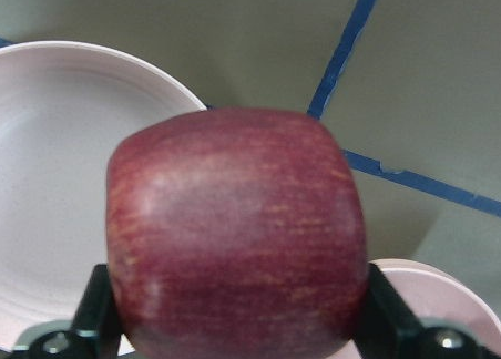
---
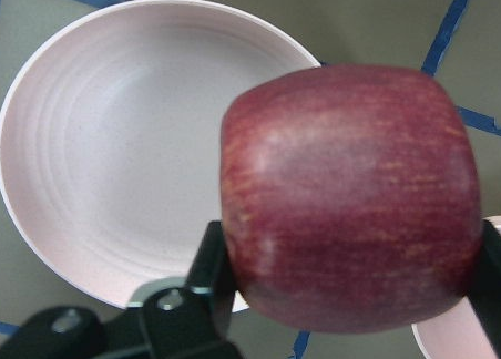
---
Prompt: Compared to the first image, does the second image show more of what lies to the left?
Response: Yes

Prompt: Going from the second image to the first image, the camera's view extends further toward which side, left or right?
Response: Right

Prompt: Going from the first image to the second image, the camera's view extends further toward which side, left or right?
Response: Left

